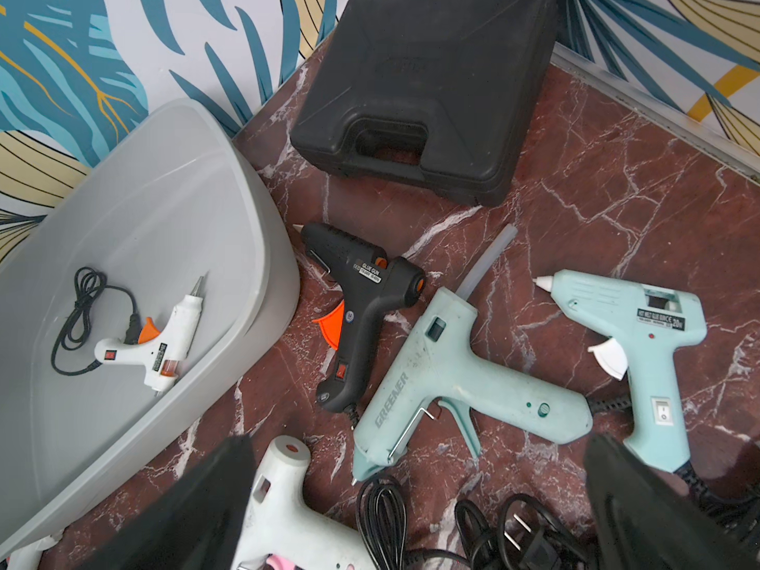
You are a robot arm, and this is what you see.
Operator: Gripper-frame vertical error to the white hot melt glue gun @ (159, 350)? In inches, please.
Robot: The TCP, moving up or down in the end effector's frame to center on the white hot melt glue gun @ (159, 350), needs to go 7.3 in down.
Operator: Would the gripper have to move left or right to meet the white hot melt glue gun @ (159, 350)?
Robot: For alignment with the white hot melt glue gun @ (159, 350), the direction of travel is left.
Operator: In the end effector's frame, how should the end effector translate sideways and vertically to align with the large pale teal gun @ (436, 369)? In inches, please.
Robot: In the gripper's own frame, pointing the fingers straight at the large pale teal gun @ (436, 369) calls for a shift of 0.6 in right and 4.5 in down.
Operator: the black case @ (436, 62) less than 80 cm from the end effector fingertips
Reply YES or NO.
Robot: YES
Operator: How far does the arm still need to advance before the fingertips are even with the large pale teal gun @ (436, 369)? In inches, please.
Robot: Only counting the approach direction, the large pale teal gun @ (436, 369) is forward of the fingertip plane by 5.8 in.
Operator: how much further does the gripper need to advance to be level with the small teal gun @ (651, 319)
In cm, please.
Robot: Along the tool axis, the small teal gun @ (651, 319) sits beyond the tool tip by 13.9 cm.
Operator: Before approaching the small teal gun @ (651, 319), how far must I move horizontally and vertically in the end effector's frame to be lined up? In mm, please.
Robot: To center the small teal gun @ (651, 319) on the tool axis, the gripper moves 164 mm right and 61 mm down.
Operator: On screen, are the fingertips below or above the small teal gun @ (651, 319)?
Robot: The fingertips appear below the small teal gun @ (651, 319) in the image.
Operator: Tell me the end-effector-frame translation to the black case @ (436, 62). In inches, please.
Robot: Using the gripper's own axes, the move from the fingertips to the black case @ (436, 62) is 0.6 in right, 3.6 in up and 11.9 in forward.
